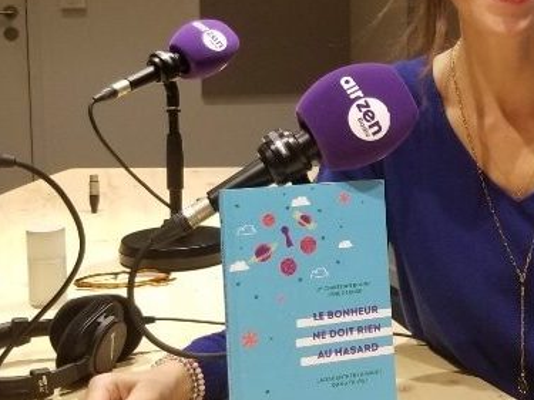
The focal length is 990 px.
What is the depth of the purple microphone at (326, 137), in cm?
90.9
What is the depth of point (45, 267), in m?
1.49
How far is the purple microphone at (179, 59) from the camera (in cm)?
170.5
